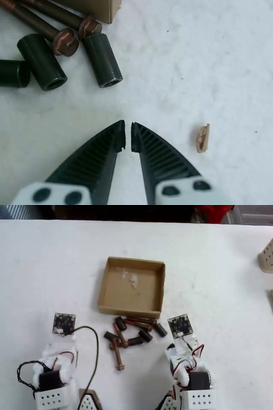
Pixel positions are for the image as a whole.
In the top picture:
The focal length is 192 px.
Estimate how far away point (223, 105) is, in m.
0.151
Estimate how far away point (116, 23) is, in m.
0.148
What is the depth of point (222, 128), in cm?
14.9
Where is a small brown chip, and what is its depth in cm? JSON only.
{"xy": [203, 137], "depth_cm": 13.9}
